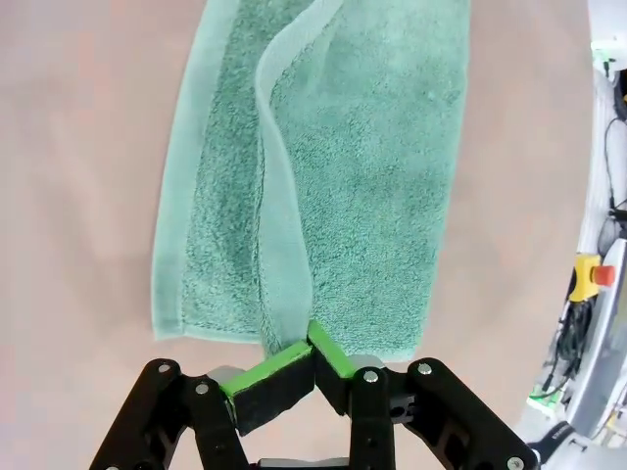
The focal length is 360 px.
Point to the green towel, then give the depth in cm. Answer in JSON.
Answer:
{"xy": [377, 166], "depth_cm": 21.2}

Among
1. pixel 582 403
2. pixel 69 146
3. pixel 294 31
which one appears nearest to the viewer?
pixel 69 146

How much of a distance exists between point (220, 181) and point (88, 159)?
0.072m

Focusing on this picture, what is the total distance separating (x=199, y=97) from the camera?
168 millimetres

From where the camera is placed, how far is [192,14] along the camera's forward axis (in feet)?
0.518

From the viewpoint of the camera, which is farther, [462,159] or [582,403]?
[582,403]

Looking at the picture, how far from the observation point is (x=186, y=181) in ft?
0.572

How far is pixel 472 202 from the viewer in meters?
0.247

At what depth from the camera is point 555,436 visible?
1.391 ft

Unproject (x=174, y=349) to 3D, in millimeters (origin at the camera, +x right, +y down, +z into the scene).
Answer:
(-79, 62, 187)

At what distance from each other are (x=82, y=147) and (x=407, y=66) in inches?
7.79

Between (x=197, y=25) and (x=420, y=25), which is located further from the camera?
(x=420, y=25)

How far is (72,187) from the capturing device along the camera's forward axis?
15.4 cm

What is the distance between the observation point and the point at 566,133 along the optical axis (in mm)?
287

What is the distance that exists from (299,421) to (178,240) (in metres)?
0.148

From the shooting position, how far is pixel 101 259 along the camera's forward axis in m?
0.165

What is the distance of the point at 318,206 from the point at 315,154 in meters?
0.029

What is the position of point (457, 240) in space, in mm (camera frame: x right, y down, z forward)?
(106, -1, 247)
